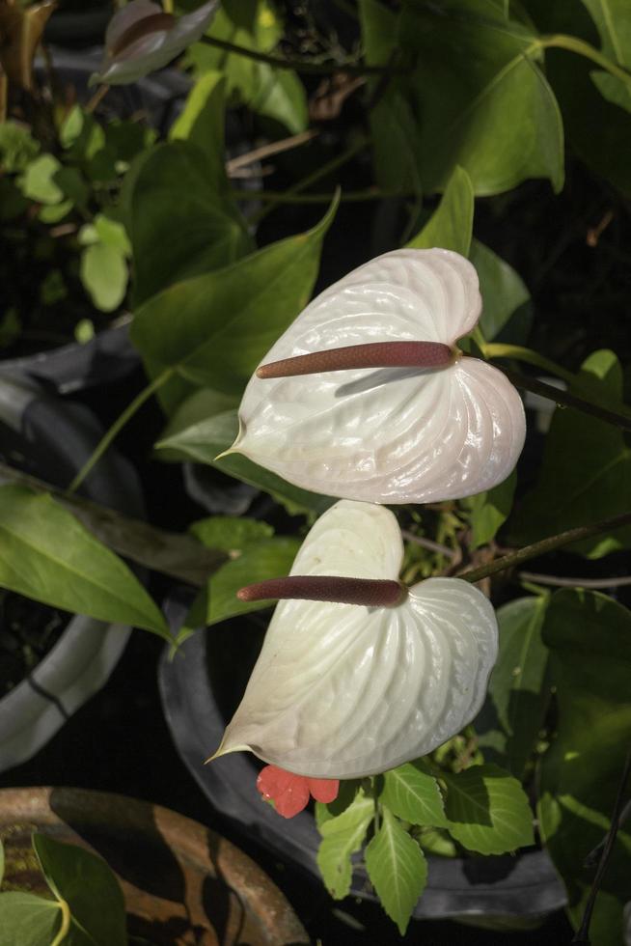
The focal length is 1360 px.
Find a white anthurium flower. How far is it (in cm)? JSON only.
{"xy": [387, 397], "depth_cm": 49.8}
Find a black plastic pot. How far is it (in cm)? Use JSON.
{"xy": [301, 832], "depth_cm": 63.0}
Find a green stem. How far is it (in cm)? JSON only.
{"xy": [297, 63], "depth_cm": 68.8}
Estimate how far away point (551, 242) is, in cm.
88.9
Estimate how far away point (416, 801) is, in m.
0.514
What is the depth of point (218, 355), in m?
0.645
